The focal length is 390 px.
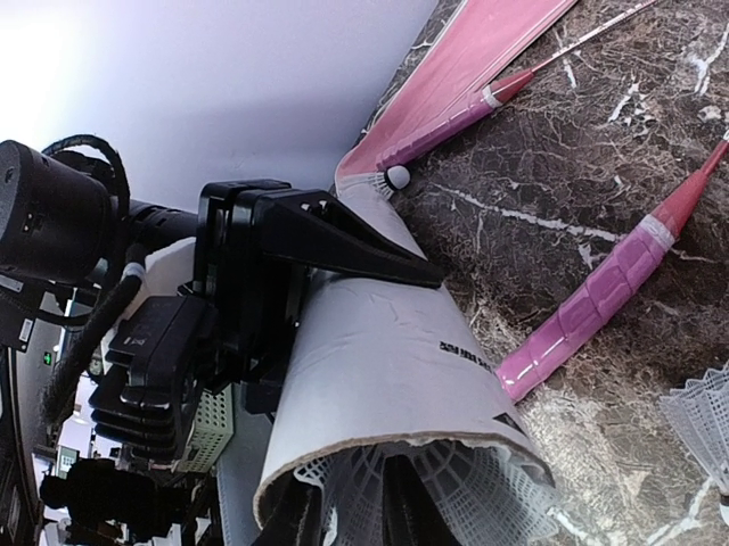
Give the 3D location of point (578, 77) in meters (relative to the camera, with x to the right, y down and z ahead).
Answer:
(0.187, -0.163, 0.260)

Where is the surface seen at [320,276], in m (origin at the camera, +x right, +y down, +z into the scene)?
(-0.014, 0.001, 0.171)

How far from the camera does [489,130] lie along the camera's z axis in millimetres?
341

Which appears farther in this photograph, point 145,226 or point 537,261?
point 537,261

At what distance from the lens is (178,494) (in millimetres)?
2264

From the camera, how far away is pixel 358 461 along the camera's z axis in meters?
0.11

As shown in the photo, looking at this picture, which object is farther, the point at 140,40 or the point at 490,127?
the point at 140,40

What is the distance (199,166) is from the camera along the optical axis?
1.973 ft

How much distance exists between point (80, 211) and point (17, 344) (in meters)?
0.81

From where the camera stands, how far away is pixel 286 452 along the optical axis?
74 mm

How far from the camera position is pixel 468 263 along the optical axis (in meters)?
0.32

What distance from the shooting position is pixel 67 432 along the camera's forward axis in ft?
8.48

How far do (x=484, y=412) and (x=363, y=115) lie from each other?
0.63m

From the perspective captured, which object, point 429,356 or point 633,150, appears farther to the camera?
point 633,150

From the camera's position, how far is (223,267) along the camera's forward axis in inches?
6.00

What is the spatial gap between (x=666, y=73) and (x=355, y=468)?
30.7cm

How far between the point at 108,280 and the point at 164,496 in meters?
2.80

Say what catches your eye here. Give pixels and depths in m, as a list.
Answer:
- tube (376,364): 0.093 m
- shuttlecock (476,497): 0.097 m
